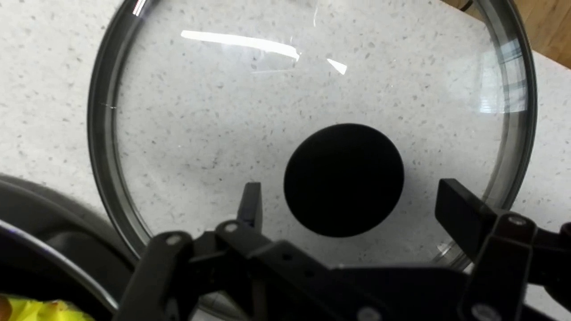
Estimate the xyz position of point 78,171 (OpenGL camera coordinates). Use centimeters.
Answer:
(-13.4, -1.0, -20.8)

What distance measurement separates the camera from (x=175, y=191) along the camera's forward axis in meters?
0.217

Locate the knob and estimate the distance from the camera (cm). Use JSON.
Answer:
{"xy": [343, 180], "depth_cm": 15.1}

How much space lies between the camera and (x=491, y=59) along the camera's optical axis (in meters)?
0.209

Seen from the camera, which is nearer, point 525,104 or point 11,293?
point 11,293

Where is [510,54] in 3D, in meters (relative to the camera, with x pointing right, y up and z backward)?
(0.142, 0.065, -0.209)

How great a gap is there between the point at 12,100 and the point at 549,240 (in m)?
0.270

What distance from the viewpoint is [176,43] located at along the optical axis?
191 mm

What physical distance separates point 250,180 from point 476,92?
0.528 ft

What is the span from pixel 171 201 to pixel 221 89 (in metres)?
0.083

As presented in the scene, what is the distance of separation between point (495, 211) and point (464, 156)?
0.383ft

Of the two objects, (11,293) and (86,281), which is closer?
(86,281)

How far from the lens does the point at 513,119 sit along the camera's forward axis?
0.729ft

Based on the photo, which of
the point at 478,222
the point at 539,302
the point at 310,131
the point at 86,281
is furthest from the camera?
the point at 539,302

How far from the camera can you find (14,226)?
6.07 inches

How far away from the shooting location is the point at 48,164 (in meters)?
0.205

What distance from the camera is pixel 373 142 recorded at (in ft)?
0.485

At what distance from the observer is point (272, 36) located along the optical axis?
19.4 centimetres
